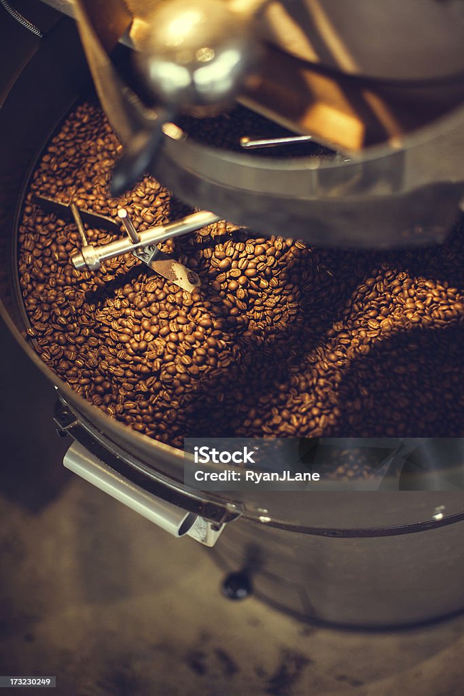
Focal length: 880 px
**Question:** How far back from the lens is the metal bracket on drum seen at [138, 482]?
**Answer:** 78 centimetres

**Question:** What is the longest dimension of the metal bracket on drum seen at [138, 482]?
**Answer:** 18 centimetres

